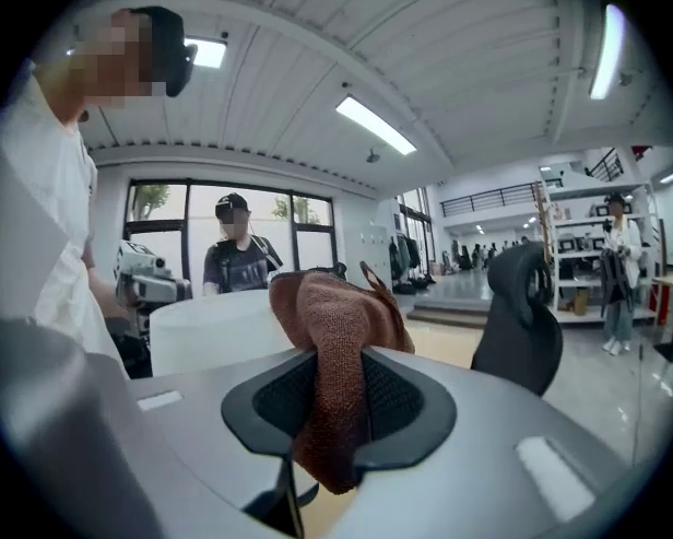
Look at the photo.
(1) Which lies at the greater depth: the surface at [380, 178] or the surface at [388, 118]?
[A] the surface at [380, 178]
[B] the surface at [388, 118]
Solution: A
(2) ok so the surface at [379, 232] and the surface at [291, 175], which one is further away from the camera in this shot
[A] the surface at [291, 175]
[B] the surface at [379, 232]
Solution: B
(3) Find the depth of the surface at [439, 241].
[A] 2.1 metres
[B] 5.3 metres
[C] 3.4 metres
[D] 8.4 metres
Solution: B
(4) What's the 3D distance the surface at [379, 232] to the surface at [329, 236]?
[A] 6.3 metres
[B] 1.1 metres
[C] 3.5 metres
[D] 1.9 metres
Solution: B
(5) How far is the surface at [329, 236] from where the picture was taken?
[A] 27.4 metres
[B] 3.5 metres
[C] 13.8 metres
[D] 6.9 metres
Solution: B
